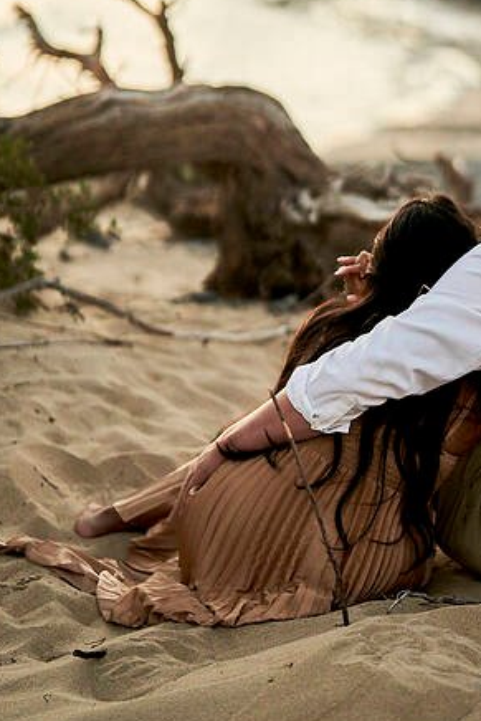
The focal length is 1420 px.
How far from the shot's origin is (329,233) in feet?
22.3

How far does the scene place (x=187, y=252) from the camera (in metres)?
8.38

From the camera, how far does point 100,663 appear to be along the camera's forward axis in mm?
3596

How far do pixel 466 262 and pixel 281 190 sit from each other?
3736 mm

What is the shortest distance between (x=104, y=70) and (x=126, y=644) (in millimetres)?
3746

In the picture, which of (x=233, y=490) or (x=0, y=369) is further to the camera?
(x=0, y=369)

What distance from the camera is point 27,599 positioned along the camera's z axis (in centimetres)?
399

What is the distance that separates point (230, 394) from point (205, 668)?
92.8 inches

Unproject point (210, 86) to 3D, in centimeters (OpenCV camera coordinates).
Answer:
(-15, -132, 680)

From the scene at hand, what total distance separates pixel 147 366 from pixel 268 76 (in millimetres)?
11271

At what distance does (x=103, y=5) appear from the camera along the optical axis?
2170 centimetres

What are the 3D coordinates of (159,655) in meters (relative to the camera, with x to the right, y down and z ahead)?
(-0.19, 0.71, 3.62)

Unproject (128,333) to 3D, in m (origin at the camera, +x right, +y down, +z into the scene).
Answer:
(-0.50, -0.13, 6.42)

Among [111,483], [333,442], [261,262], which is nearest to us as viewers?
[333,442]

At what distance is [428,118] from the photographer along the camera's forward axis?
1397 cm

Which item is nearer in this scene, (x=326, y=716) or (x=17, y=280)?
(x=326, y=716)

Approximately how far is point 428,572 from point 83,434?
1.68m

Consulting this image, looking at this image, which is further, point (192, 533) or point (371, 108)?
point (371, 108)

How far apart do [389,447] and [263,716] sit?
2.70 feet

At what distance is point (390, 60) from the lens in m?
17.5

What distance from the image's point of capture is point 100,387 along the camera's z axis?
551 centimetres

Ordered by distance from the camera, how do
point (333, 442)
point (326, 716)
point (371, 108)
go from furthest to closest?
point (371, 108), point (333, 442), point (326, 716)

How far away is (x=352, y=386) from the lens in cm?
342
